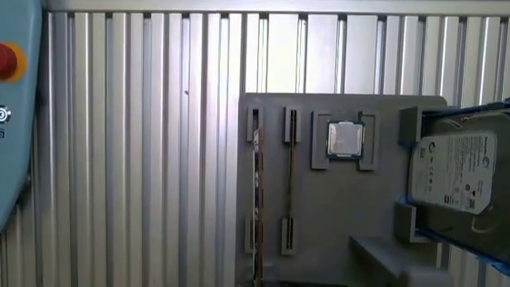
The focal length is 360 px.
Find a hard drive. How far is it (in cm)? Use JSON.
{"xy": [465, 158], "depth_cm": 26.6}
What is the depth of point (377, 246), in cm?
32.8
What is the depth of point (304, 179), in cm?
36.3
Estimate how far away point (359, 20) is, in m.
0.354
